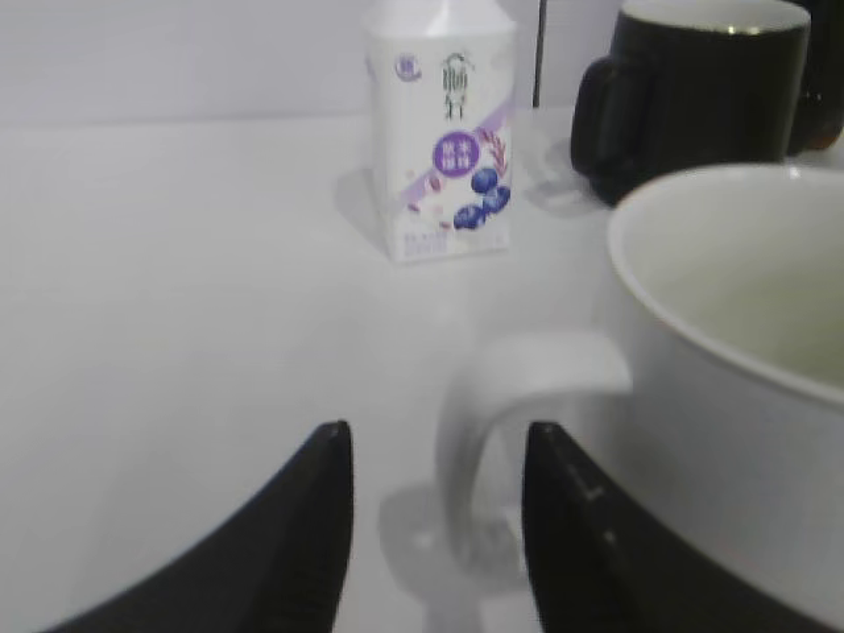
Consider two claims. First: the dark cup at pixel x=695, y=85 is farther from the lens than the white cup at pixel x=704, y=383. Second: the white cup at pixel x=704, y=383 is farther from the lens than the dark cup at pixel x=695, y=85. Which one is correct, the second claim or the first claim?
the first claim
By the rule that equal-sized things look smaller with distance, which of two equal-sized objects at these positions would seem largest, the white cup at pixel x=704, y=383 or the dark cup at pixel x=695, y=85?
the white cup
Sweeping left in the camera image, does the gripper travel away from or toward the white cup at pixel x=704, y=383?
away from
